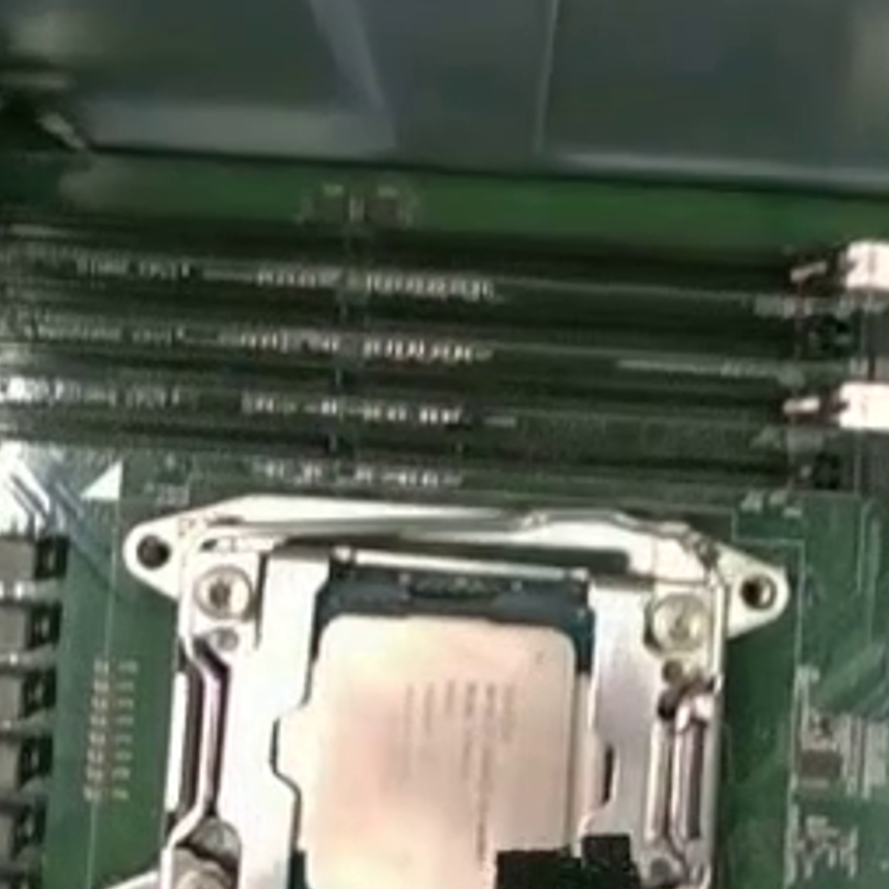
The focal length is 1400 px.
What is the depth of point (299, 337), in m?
0.218
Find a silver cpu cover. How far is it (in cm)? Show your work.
Pixel: (421, 687)
Edge pixels: (172, 739), (714, 770)
Span in pixels = sqrt((714 - 172)**2 + (770 - 739)**2) = 543 px
True span ~ 8.2 cm
Distance = focal length * true span / span in pixels = 1400 * 8.2 / 543 = 21.1 cm
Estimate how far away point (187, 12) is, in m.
0.161
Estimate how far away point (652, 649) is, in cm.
21.0
